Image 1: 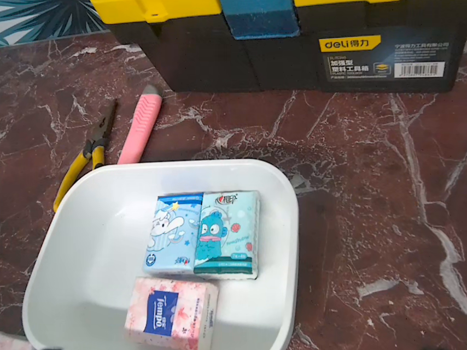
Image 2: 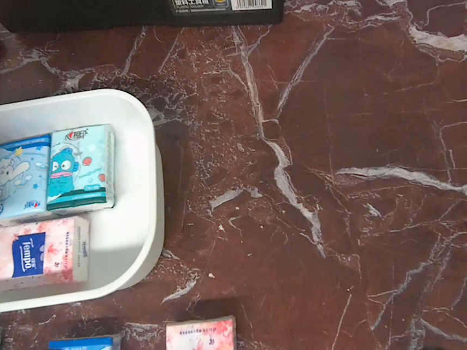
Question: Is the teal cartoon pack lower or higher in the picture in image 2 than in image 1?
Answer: Higher

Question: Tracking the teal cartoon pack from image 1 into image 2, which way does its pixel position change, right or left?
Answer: Left

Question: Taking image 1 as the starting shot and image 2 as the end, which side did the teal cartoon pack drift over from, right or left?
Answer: Right

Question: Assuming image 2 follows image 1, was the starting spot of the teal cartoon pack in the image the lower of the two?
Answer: Yes

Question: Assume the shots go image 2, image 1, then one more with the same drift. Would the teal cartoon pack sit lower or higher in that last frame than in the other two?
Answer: Lower

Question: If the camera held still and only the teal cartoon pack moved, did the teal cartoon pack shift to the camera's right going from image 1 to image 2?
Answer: No

